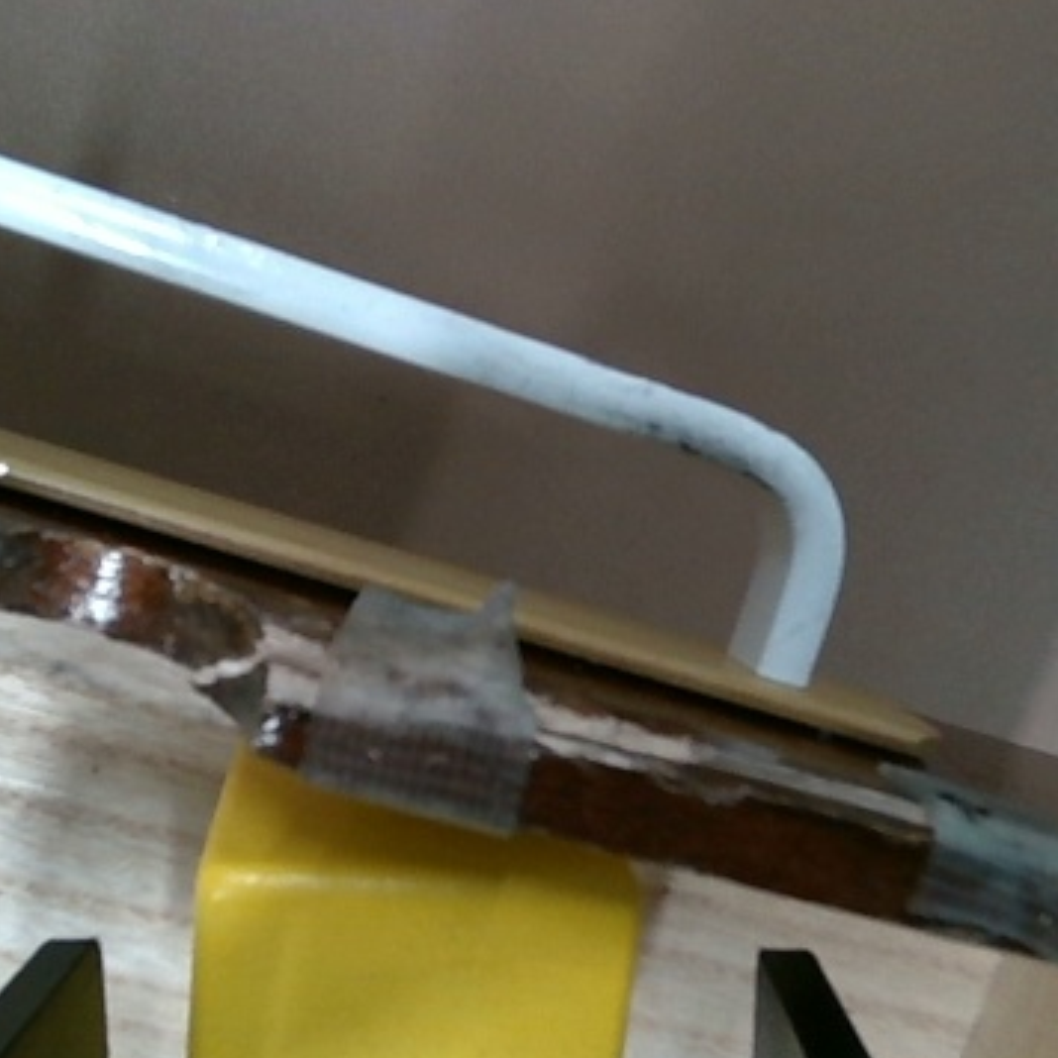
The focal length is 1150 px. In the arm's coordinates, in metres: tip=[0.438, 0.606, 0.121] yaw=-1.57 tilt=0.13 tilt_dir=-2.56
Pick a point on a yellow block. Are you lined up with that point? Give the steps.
Yellow block: at (408, 979)
Spot straight below the gripper: (443, 978)
Error right in the picture ≈ -0.004 m
Error up in the picture ≈ 0.020 m
Picture right, in the arm's axes = (cos(yaw), sin(yaw)) = (cos(-1.57), sin(-1.57)) = (0.001, -1.000)
Picture up, in the arm's axes = (-sin(yaw), cos(yaw)) = (1.000, 0.001)
Move = error right · picture right + error up · picture up = -0.004 · (0.001, -1.000) + 0.020 · (1.000, 0.001) = (0.020, 0.004) m
Target = tip + move = (0.438, 0.606) + (0.020, 0.004) = (0.458, 0.610) m
Distance to move = √(0.020² + 0.004²) = 0.02040 m
Lined up (within 0.02 m)? 0.02040 ≥ 0.02, so no
